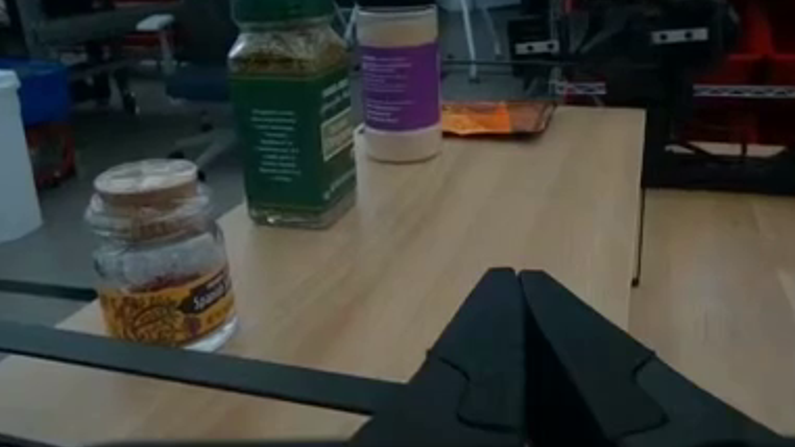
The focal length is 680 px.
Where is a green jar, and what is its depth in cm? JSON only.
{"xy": [288, 53], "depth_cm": 30.0}
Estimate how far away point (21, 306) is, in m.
2.053
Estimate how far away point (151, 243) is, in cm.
21.6
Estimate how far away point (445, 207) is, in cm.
35.7
